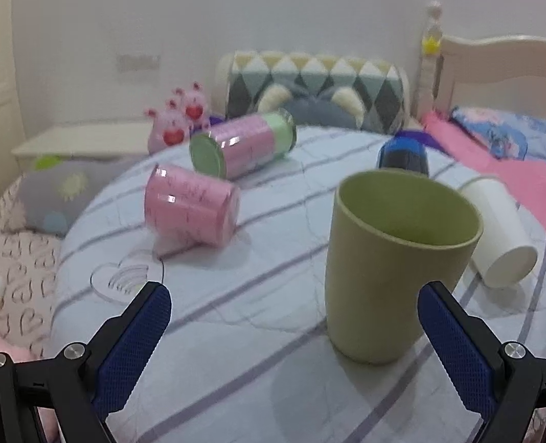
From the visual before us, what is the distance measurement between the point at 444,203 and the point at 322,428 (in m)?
0.146

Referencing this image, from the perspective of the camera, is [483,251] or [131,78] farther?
[131,78]

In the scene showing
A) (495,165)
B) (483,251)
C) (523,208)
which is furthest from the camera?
(495,165)

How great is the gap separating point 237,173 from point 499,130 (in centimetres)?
109.8

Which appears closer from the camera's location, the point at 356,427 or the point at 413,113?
the point at 356,427

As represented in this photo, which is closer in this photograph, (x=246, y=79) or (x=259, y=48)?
(x=246, y=79)

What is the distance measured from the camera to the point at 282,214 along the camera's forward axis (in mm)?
320

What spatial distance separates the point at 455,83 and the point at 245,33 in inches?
37.31

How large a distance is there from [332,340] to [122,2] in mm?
1558

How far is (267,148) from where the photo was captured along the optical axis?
383 millimetres

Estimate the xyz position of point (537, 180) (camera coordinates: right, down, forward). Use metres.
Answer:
(0.838, -0.112, 0.738)

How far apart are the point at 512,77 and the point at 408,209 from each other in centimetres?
150.7

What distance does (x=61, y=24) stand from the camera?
1.113 metres

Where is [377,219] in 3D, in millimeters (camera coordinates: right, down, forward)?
(65, 0, 189)

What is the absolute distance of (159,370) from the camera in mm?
169

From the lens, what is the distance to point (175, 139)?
0.750m

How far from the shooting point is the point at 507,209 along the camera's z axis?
215 mm

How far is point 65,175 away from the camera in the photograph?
0.979m

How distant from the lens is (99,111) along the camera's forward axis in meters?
1.393

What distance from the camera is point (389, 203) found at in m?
0.185

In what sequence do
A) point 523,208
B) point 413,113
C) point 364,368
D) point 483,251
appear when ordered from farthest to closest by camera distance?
1. point 413,113
2. point 523,208
3. point 483,251
4. point 364,368

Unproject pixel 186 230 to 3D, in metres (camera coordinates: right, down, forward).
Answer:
(-0.071, 0.008, 0.253)

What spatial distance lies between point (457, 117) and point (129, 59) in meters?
1.502
